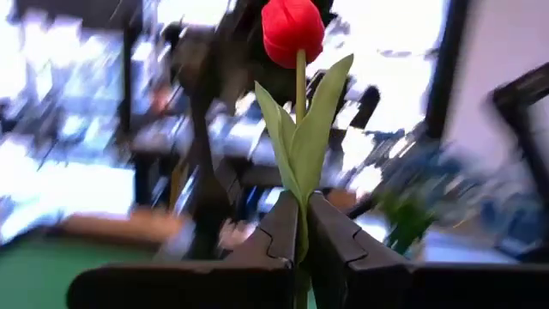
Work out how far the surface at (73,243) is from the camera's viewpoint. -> 54.9 cm.
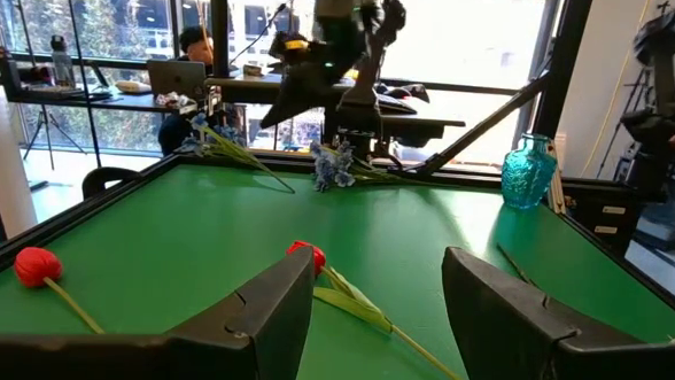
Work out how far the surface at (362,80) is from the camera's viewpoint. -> 69.6 cm.
